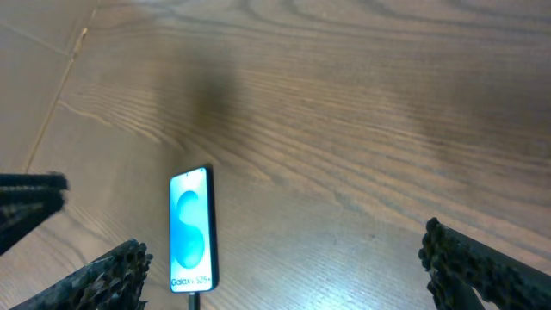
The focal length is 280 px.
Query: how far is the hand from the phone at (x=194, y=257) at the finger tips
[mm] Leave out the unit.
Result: 297
